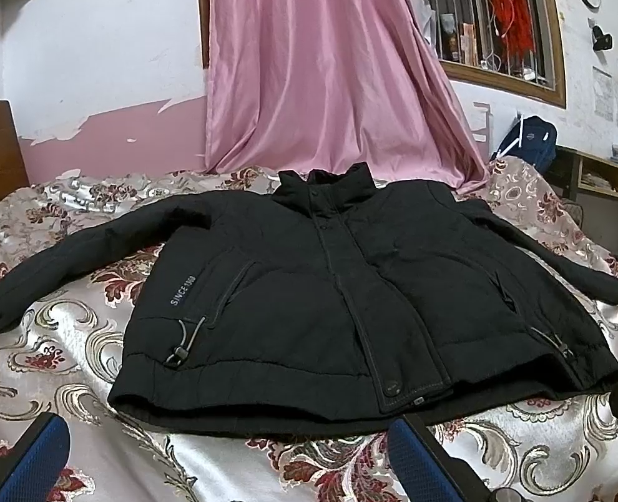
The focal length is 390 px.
(1) Is the camera closer to the spot at pixel (50, 252) than to the spot at pixel (125, 107)? Answer yes or no.
Solution: Yes.
(2) quick q: the spot at pixel (483, 265) under 0.62 m from the cam? Answer yes or no.
Solution: Yes.
(3) What's the distance to the spot at pixel (191, 24) from the camera position in m? Reply in plain English.
Solution: The spot at pixel (191, 24) has a depth from the camera of 1.34 m.
(4) distance camera the spot at pixel (487, 448)
In m, please. Reply in plain English.
Solution: In camera coordinates, the spot at pixel (487, 448) has a depth of 0.24 m.
(5) How far apart, point to point, are the spot at pixel (487, 448) and the spot at pixel (50, 252) in m? Reply in plain English.
Solution: From the spot at pixel (487, 448) to the spot at pixel (50, 252) it is 0.51 m.
(6) Give me the depth of the spot at pixel (103, 54). In m, please. Reply in plain English.
Solution: The distance between the lens and the spot at pixel (103, 54) is 1.33 m.
(7) What depth would a depth sensor at the camera report for the spot at pixel (529, 182) in m? Reply in plain English.
Solution: The spot at pixel (529, 182) appears at a camera distance of 1.27 m.
